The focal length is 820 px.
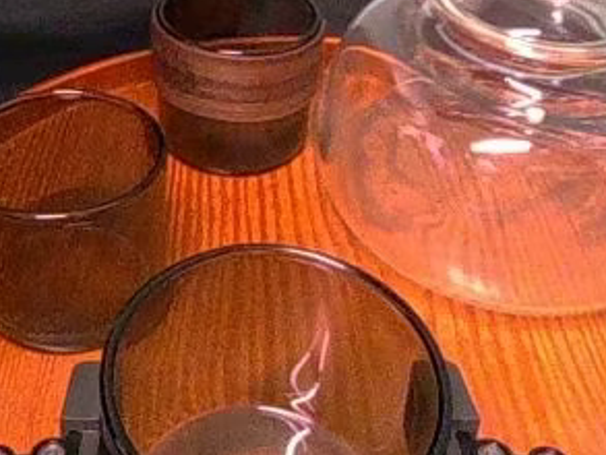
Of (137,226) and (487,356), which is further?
(487,356)

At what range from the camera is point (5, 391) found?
25.1 cm

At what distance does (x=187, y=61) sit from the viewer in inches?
12.26

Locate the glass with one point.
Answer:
(267, 404)

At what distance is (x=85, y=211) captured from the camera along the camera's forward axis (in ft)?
0.75

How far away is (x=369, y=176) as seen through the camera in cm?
28.4

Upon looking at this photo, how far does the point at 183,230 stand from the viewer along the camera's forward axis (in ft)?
1.03

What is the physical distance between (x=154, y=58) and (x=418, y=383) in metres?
0.20

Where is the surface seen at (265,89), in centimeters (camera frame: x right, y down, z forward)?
(-1.5, -5.4, 31.6)

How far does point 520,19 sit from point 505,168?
0.05 m

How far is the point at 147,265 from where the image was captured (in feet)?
0.87

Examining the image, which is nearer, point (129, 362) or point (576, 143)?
point (129, 362)

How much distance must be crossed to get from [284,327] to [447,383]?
0.137ft

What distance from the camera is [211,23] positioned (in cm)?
35.5

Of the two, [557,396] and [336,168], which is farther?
[336,168]

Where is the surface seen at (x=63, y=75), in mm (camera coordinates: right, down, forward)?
(-112, -71, 367)

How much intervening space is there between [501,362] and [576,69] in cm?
9.9

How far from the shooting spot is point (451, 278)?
0.28 m
